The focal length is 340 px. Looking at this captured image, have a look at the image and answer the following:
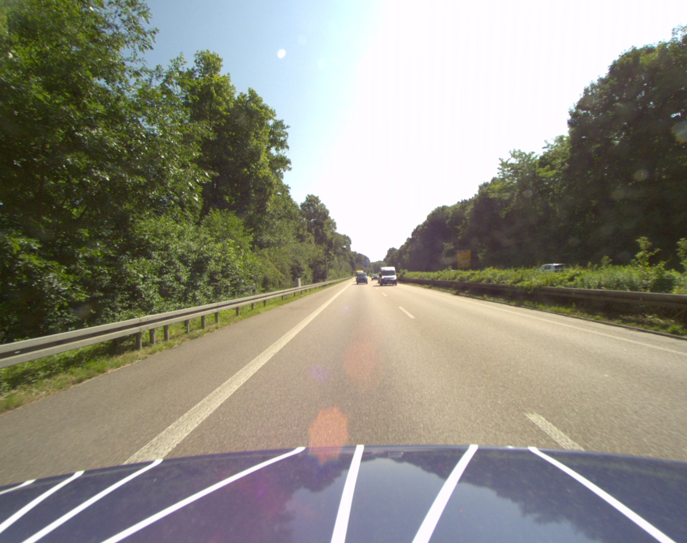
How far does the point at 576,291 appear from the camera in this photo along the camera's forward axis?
11083mm

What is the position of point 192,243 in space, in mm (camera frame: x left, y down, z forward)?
(6581, -1197, 15128)

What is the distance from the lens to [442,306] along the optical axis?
15.8m

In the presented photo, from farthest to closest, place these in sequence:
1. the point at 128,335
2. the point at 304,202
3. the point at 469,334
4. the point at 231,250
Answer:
1. the point at 304,202
2. the point at 231,250
3. the point at 469,334
4. the point at 128,335

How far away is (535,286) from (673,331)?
5.64 m

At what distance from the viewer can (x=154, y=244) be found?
36.8 feet

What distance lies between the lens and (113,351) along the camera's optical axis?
725cm

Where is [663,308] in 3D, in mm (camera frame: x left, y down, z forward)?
(-7341, 857, 7287)

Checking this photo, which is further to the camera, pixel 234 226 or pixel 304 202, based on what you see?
pixel 304 202

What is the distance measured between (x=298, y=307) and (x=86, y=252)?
10.2 metres

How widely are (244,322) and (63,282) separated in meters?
6.02

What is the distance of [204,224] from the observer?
20279mm

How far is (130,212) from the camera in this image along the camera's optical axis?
12898mm

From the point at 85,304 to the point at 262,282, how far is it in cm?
1433

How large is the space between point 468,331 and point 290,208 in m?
54.5

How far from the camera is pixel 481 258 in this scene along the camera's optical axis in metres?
67.9

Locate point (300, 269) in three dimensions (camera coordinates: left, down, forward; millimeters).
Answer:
(4493, -194, 35829)

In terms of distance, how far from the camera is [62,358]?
5.63 metres

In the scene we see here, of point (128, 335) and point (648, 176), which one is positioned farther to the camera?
point (648, 176)

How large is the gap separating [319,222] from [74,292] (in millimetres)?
69364

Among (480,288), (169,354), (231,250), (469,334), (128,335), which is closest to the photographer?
(128,335)

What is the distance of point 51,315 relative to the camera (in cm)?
816

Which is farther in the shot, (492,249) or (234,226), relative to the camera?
(492,249)
